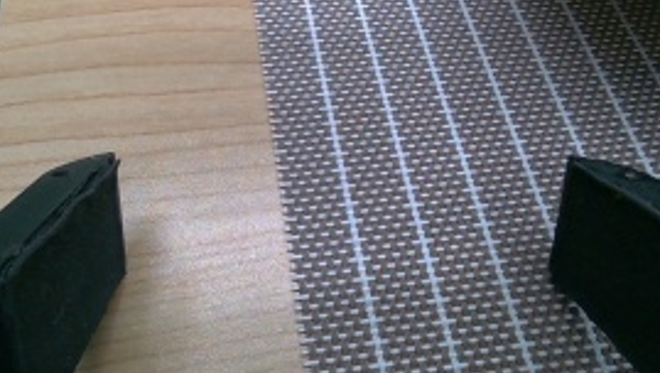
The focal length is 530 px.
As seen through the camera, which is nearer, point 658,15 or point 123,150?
point 123,150

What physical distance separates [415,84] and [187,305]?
0.069m

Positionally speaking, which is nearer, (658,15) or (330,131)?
(330,131)

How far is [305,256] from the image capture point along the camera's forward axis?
0.342 feet

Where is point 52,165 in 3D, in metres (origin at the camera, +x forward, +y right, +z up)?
(0.108, -0.058, 0.004)

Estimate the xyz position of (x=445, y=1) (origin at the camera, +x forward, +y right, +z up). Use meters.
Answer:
(0.135, 0.029, 0.047)

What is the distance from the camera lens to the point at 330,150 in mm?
114

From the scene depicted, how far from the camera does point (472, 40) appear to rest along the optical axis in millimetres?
130

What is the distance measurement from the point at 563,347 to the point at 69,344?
0.083 metres

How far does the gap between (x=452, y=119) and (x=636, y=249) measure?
0.169ft

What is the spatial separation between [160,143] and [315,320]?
4.9 cm

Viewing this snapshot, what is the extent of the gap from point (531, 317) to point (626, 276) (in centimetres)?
2.7

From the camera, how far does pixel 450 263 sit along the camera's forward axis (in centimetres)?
10.6

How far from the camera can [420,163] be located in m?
0.115

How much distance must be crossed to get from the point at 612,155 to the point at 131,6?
0.385ft

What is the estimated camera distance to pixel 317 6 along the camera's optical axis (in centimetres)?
13.2

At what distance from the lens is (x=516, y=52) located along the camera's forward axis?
5.09 inches

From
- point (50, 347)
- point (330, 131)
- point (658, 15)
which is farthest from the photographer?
point (658, 15)

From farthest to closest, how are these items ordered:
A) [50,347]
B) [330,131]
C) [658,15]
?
1. [658,15]
2. [330,131]
3. [50,347]

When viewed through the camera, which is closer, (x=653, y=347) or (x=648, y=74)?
(x=653, y=347)

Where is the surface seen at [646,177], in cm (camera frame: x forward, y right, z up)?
(8.3, 4.7, 0.1)

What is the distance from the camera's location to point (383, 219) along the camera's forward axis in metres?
0.109

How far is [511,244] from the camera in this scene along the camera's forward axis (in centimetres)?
10.8
